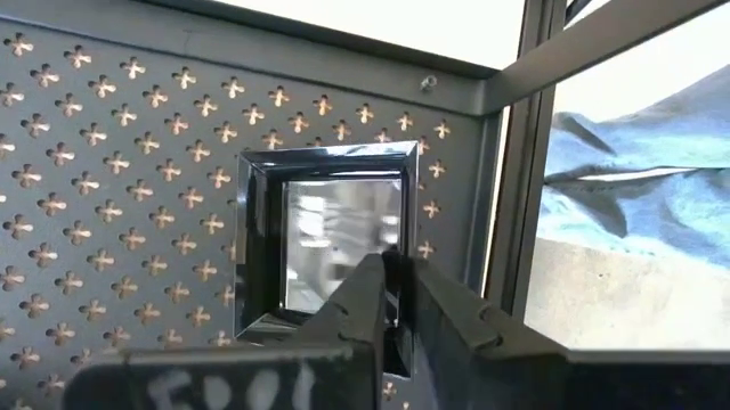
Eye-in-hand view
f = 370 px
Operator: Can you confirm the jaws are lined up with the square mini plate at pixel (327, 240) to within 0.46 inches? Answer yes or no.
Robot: No.
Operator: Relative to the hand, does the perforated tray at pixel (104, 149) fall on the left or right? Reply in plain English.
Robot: To bring the tool in line with the perforated tray at pixel (104, 149), nudge it left.
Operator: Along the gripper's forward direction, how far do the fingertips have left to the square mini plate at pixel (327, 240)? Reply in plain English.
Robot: The gripper's remaining advance to be level with the square mini plate at pixel (327, 240) is 1.4 centimeters.
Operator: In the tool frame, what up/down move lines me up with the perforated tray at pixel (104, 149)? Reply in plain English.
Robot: The up/down move of the end effector in its own frame that lines it up with the perforated tray at pixel (104, 149) is 3.3 centimeters up.
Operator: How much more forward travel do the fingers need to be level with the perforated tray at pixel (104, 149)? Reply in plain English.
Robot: The approach-axis offset between the TCP and the perforated tray at pixel (104, 149) is 2.2 centimeters.
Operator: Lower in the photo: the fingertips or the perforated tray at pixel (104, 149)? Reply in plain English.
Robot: In the photo, the fingertips appear lower than the perforated tray at pixel (104, 149).
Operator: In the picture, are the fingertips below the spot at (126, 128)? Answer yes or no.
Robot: Yes.
